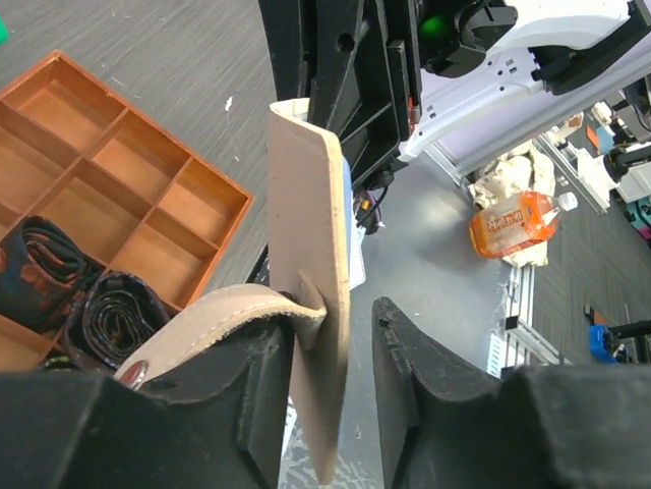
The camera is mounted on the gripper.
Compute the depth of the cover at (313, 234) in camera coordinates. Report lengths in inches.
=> Roughly 5.2 inches.
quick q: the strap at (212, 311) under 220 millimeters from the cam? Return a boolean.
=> true
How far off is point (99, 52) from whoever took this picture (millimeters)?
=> I'd estimate 547 millimeters.
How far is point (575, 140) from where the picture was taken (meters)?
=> It's 1.412 meters away.
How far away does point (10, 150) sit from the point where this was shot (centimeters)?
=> Roughly 44.7 centimeters from the viewpoint.
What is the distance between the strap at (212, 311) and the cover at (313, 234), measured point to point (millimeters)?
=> approx 37 millimeters
